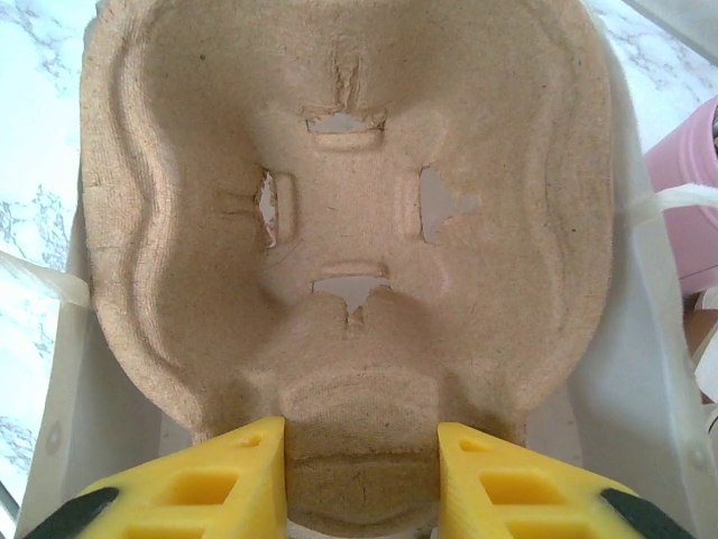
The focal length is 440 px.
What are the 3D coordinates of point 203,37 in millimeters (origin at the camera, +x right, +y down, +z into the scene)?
(-32, -49, 92)

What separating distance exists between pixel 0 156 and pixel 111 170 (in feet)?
1.333

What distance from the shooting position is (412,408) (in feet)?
0.290

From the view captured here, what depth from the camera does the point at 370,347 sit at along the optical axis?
0.097 meters

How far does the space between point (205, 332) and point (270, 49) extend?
2.53 inches

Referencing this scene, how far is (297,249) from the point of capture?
0.400ft

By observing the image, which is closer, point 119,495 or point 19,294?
point 119,495

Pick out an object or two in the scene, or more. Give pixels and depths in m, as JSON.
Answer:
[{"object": "cup carrier", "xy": [349, 225], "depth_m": 0.123}]

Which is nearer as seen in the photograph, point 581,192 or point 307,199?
point 581,192

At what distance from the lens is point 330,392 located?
0.089 m

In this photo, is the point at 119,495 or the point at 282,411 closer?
the point at 119,495

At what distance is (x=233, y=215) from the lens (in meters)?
0.109

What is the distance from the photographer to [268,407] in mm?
93

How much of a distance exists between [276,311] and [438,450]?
0.179 feet

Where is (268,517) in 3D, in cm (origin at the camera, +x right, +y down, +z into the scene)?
(-1.5, 3.9, 7.1)

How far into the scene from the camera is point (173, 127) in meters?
0.091

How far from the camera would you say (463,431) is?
8.3 cm

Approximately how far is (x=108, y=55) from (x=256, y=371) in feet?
0.225
